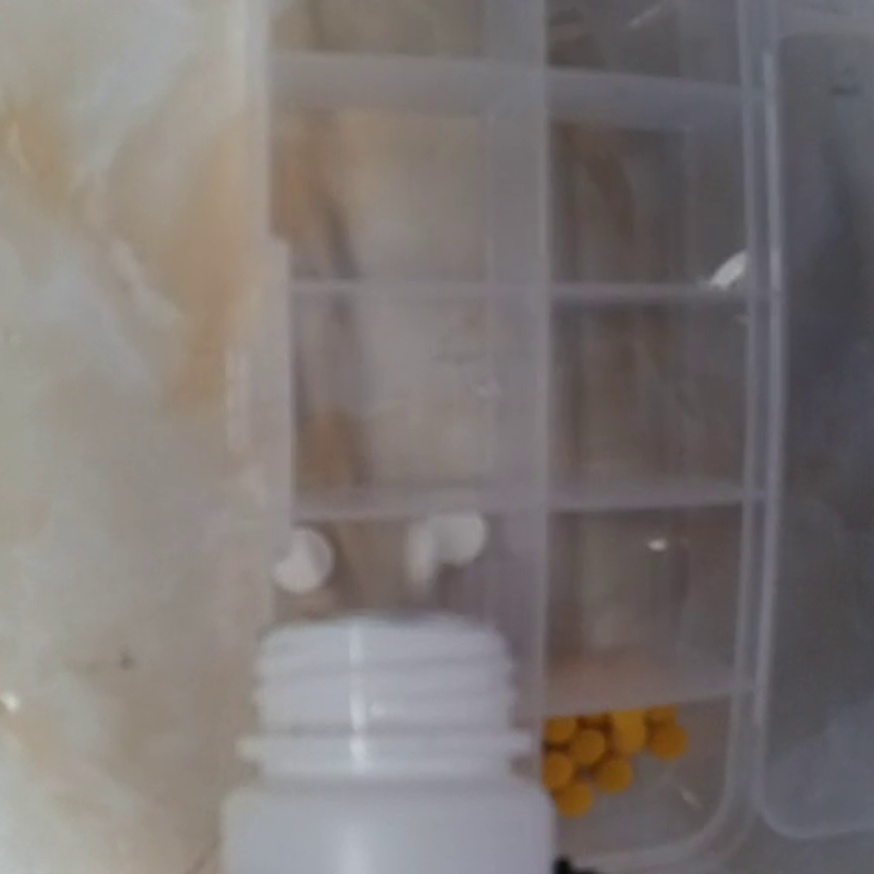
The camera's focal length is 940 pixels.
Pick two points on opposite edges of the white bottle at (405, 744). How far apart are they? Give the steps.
True size ≈ 2.7 cm
Edge pixels: (242, 744), (529, 744)
Apparent size = 529 − 242 = 287 px
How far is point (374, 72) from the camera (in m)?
0.118
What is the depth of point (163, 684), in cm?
11.9
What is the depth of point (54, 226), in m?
0.112
